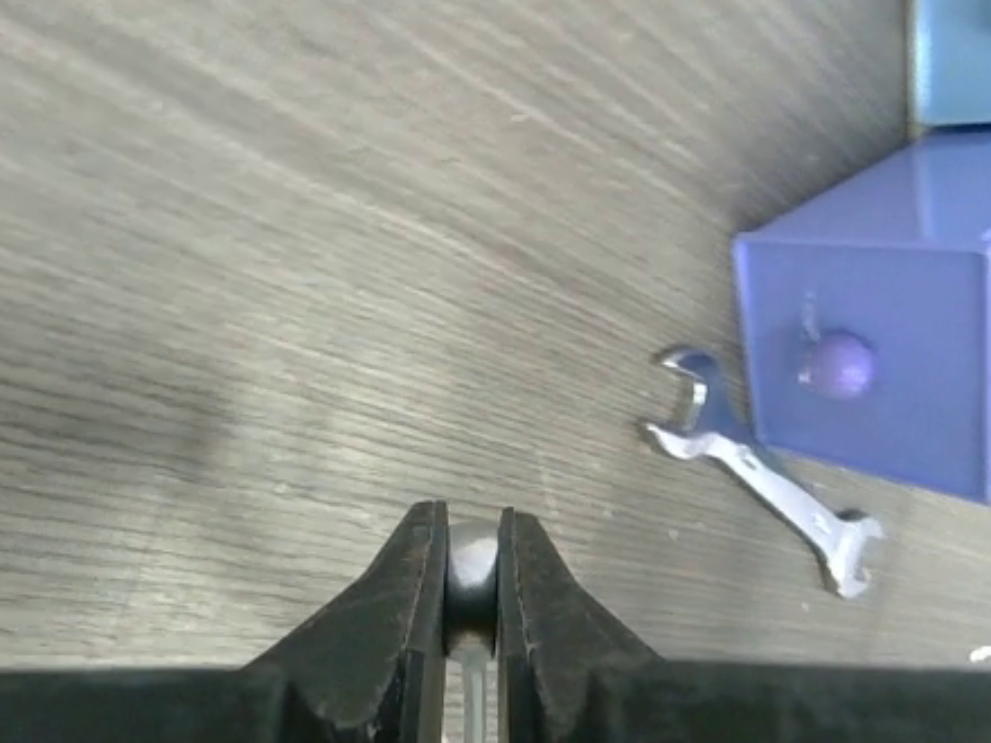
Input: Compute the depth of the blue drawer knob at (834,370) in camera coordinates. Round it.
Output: 0.25 m.
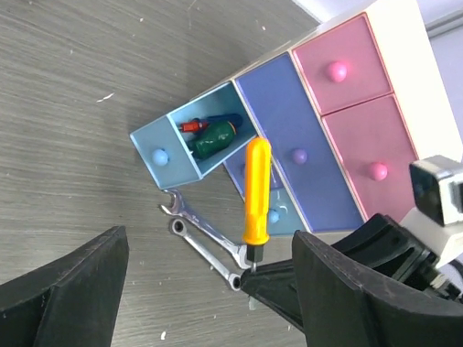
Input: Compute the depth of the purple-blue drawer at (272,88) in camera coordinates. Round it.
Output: 0.39 m.
